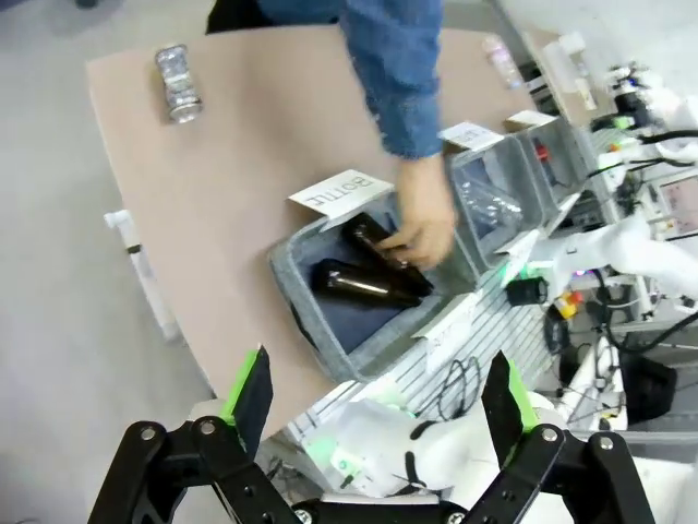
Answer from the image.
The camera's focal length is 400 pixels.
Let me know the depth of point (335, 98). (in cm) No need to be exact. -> 67
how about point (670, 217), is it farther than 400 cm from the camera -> No
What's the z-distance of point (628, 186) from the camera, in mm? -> 1928
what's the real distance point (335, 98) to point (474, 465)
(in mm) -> 634
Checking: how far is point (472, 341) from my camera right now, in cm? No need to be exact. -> 98
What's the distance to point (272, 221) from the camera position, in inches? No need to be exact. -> 22
